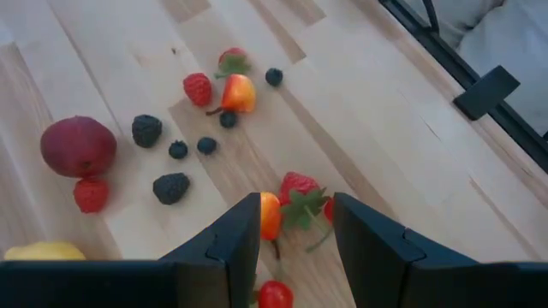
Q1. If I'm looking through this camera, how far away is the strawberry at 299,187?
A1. 19.3 cm.

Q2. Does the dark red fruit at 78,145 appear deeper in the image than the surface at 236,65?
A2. No.

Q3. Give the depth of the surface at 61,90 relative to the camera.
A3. 24.7 cm.

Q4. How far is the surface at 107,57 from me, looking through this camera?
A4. 25.7 cm.

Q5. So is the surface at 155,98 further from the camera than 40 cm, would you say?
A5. No.

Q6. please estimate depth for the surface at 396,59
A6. 25.6 cm.

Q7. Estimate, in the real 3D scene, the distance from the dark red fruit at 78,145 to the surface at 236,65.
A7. 13.5 cm.

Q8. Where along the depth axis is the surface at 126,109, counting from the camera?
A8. 24.2 cm.

